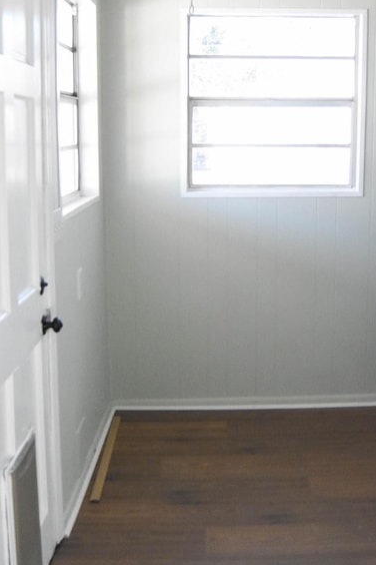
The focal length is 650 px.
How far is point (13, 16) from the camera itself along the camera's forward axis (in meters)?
1.88

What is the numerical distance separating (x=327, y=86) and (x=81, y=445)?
2273 millimetres

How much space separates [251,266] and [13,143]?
1.96 meters

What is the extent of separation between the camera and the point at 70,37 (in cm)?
311

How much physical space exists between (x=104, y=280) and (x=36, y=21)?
5.70 ft

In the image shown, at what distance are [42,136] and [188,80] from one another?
4.90ft

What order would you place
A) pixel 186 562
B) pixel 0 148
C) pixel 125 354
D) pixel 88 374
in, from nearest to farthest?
pixel 0 148, pixel 186 562, pixel 88 374, pixel 125 354

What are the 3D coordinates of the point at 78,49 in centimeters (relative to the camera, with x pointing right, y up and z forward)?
(-55, 116, 318)

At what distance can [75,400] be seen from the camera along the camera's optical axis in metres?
2.88

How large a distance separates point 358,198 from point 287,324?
81 centimetres

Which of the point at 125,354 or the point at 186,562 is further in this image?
the point at 125,354

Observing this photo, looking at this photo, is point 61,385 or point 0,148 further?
point 61,385

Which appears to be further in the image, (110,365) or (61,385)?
(110,365)

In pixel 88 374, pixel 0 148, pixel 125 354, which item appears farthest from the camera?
pixel 125 354

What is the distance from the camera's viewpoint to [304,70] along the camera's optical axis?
351 cm

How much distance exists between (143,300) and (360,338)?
4.15ft

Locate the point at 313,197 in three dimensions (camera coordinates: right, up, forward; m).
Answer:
(0.70, 0.47, 3.54)

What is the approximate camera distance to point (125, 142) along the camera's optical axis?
3518 mm

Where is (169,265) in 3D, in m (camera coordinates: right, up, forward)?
(-0.10, 0.10, 3.64)

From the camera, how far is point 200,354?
12.3ft

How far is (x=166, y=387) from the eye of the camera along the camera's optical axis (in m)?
3.79

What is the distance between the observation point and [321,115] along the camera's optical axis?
3553mm

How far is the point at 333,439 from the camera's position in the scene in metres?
3.40
